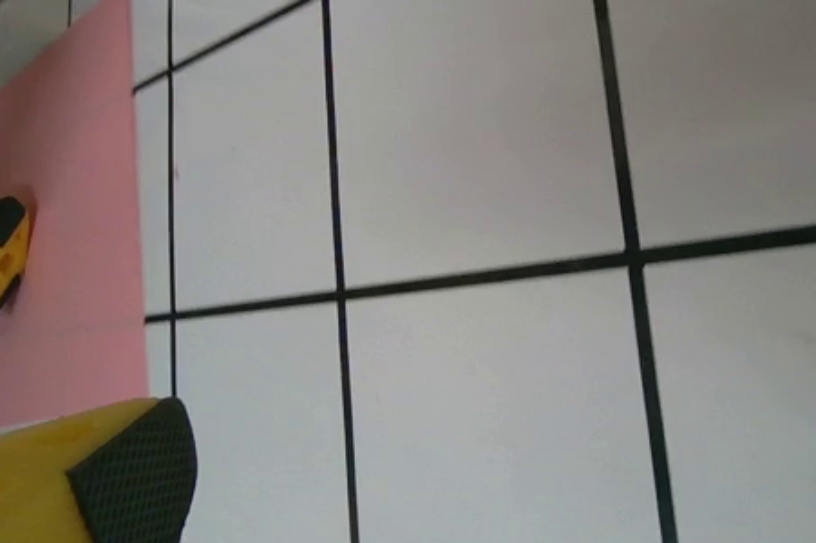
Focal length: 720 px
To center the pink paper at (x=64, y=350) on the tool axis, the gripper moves 0.21 m to the left and 0.15 m down.
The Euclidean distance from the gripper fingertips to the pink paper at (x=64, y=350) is 0.32 m.
